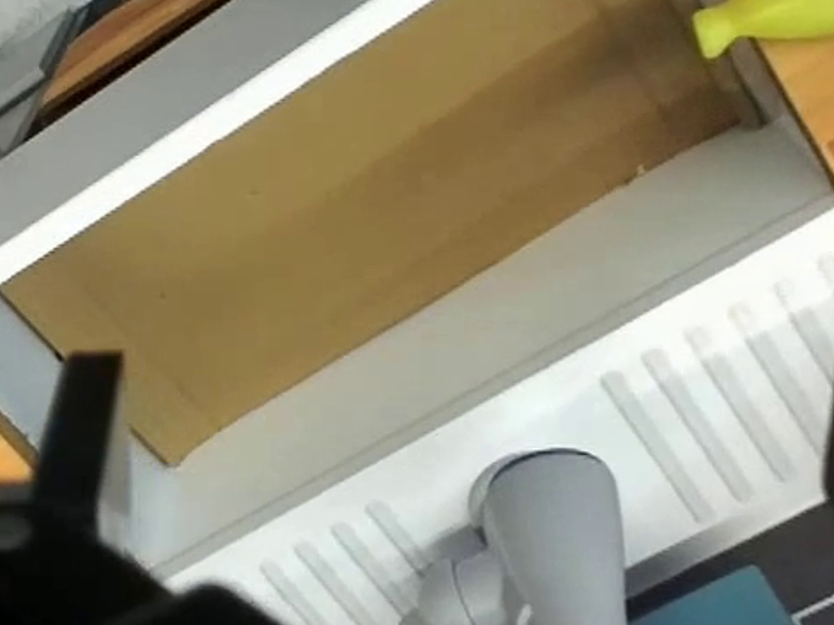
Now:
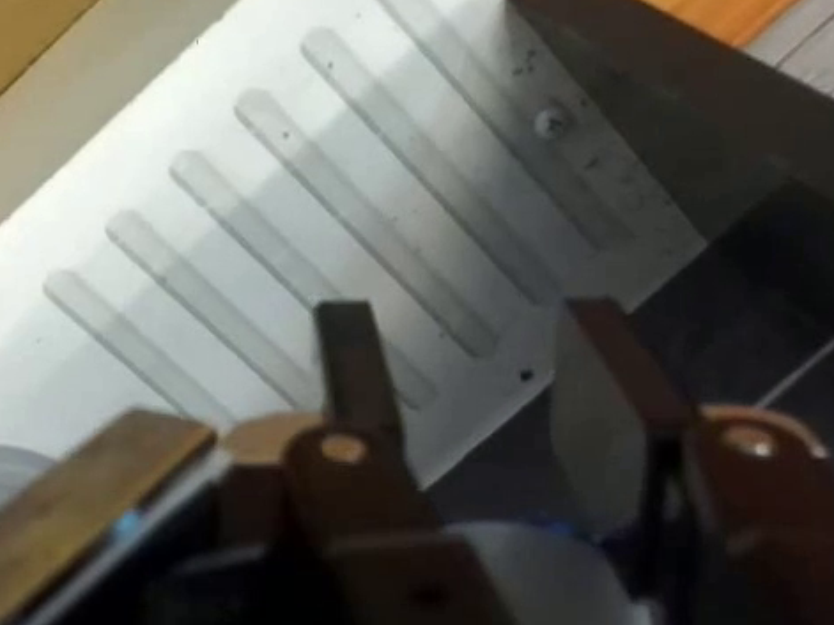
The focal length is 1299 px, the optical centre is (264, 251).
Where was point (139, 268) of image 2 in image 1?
[651, 377]
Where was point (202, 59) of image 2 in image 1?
[719, 281]
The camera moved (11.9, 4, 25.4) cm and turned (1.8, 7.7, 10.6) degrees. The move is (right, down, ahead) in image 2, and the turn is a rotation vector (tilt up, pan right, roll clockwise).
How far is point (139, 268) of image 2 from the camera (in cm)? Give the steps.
Same point in image 1: (651, 377)
Lens distortion: small
Corrected for the turn = (651, 377) rotated by (-1.8, -7.7, -10.6) degrees = (488, 358)
Shift in x = 488 - 139 = 349 px
Pixels from centre = 488 - 264 = 224 px
Depth = (focal length · move right - pixels from centre · move ahead) / shift = (1299 · 11.9 - 224 · 25.4) / 349 = (15458.1 - 5689.6) / 349 = 9768.5 / 349 = 28.0 cm
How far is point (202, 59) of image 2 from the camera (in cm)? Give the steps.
Same point in image 1: (719, 281)
Lens distortion: small
Corrected for the turn = (719, 281) rotated by (-1.8, -7.7, -10.6) degrees = (533, 254)
Shift in x = 533 - 202 = 331 px
Pixels from centre = 533 - 264 = 269 px
Depth = (focal length · move right - pixels from centre · move ahead) / shift = (1299 · 11.9 - 269 · 25.4) / 331 = (15458.1 - 6832.6) / 331 = 8625.5 / 331 = 26.1 cm
